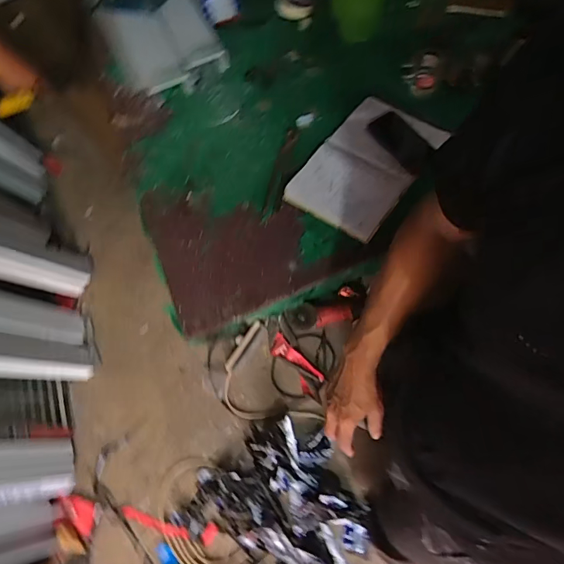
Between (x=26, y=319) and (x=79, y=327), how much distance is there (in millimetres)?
217

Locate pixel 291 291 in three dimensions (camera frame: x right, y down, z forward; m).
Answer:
(0.018, 0.019, 0.834)

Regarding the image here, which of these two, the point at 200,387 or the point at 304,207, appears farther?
the point at 200,387

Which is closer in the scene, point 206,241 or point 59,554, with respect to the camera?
point 206,241

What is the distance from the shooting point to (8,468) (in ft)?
3.706

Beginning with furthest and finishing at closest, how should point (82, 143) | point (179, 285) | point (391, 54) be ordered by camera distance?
point (82, 143) > point (391, 54) > point (179, 285)

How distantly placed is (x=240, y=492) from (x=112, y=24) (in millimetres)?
1413

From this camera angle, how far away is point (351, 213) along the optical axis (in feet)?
2.799

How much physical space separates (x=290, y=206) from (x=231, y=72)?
0.463 m

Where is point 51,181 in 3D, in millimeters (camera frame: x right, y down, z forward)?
(-1085, -472, 1960)

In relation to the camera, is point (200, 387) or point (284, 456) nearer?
point (284, 456)

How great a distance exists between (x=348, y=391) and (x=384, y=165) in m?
0.527

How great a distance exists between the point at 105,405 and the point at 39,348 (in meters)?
0.281

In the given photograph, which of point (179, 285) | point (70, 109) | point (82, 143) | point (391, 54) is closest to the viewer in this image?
point (179, 285)

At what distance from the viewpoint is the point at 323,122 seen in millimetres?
1004

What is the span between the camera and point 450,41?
0.989 metres

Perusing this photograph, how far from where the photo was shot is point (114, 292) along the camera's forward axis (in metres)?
1.617

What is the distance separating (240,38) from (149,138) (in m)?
0.426

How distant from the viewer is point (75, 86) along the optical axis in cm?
130.1

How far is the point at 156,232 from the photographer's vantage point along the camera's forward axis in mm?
875

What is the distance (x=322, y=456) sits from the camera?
126.5cm

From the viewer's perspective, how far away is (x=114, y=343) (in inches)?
59.93

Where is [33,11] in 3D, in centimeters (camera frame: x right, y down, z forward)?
(-65.1, -70.8, 109.1)
